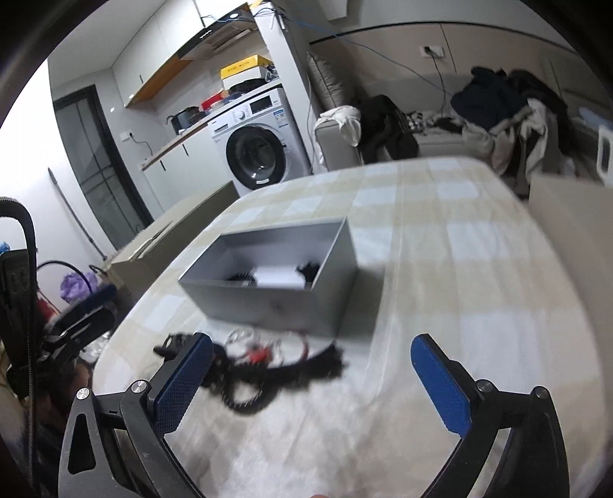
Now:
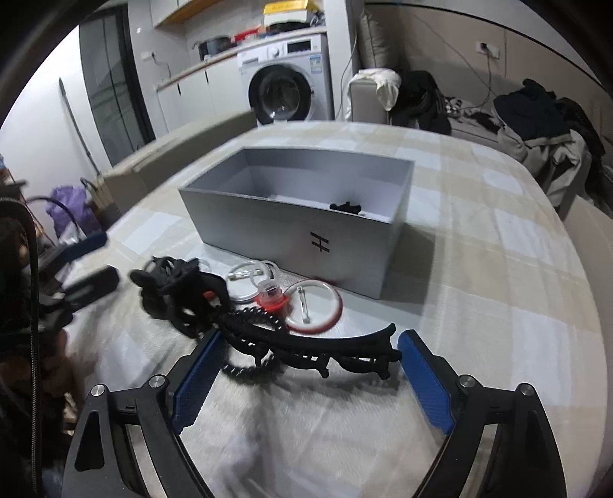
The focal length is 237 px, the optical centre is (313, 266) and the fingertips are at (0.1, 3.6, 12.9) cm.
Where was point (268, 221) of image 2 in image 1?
[243, 299]
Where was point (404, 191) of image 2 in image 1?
[330, 252]
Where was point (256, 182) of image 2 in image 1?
[239, 259]
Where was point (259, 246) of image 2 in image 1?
[244, 315]
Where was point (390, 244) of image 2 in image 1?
[325, 301]
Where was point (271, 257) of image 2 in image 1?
[255, 321]
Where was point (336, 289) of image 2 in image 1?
[304, 336]
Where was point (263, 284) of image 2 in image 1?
[249, 343]
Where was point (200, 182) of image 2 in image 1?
[192, 271]
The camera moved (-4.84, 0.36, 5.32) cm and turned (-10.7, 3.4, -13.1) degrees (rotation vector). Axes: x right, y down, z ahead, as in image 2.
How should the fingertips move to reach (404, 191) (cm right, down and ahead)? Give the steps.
In image 1: (330, 252)
Lens distortion: too large to triangulate
Estimated depth ≈ 14.6 cm
Right of the camera ≈ 6.2 cm
Down from the camera ≈ -5.0 cm
From the fingertips = (right, down, depth) − fingertips = (6.2, -5.0, 14.6) − (0.1, 3.6, 12.9) = (6.1, -8.6, 1.7) cm
Between the fingers? no
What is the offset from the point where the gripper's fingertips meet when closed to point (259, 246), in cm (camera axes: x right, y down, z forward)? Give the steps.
In image 1: (244, 315)
Lens distortion: too large to triangulate
Estimated depth ≈ 18.2 cm
Right of the camera = (x − centre x) × depth / focal length = (259 − 313) × 18.2 / 237 = -4.1 cm
Down from the camera = (y − centre y) × depth / focal length = (246 − 266) × 18.2 / 237 = -1.5 cm
From the fingertips = (right, down, depth) − fingertips = (-4.1, -1.5, 18.2) − (0.1, 3.6, 12.9) = (-4.2, -5.1, 5.3) cm
Between the fingers? no
